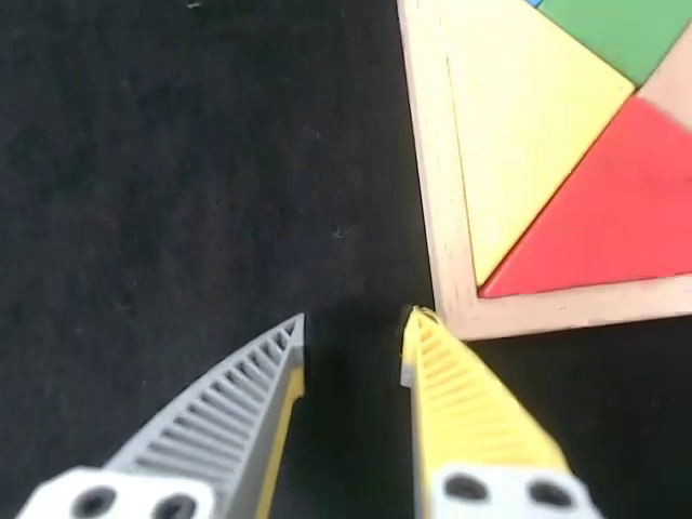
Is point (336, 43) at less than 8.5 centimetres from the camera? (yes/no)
No.
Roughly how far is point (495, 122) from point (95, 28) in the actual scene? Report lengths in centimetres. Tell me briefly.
The distance separating point (495, 122) and point (95, 28) is roughly 12.2 centimetres.
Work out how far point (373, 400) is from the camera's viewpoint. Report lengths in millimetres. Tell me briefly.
Point (373, 400) sits 138 millimetres from the camera.
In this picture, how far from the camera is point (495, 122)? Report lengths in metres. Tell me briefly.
Looking through the camera, point (495, 122) is about 0.141 metres away.
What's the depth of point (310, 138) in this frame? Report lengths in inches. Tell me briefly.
Point (310, 138) appears at a camera distance of 5.7 inches.
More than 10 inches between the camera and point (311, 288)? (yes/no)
No.
